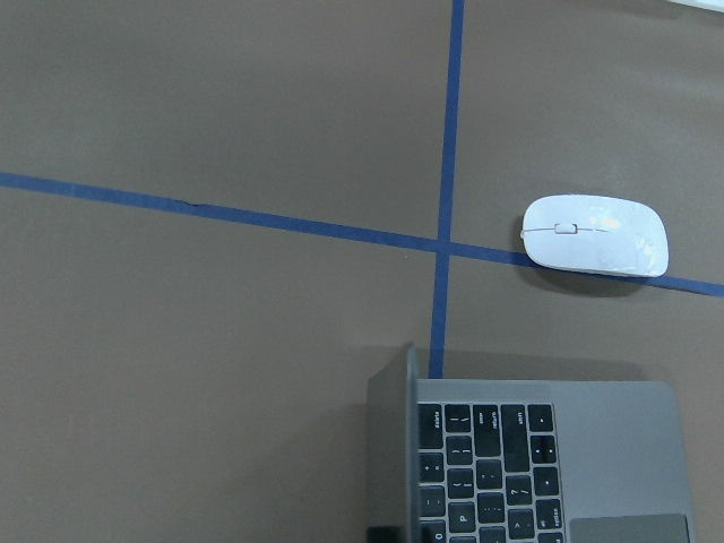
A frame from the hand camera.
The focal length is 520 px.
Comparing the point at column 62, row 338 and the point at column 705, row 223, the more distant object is the point at column 705, row 223.
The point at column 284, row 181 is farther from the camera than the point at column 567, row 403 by 5.7 centimetres.
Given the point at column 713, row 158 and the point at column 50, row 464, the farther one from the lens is the point at column 713, row 158.
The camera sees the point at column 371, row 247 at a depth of 38.4 centimetres.
